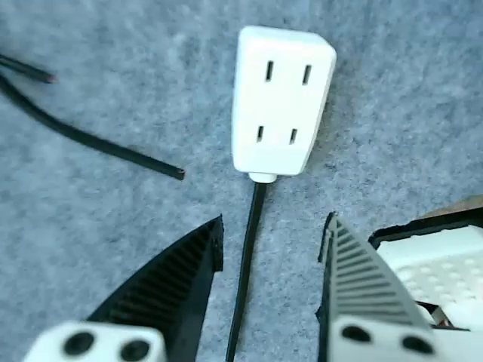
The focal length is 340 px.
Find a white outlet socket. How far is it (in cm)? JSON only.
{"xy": [279, 102], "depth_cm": 11.3}
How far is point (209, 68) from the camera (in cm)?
12.4
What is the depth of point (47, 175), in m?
0.143
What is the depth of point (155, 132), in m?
0.136
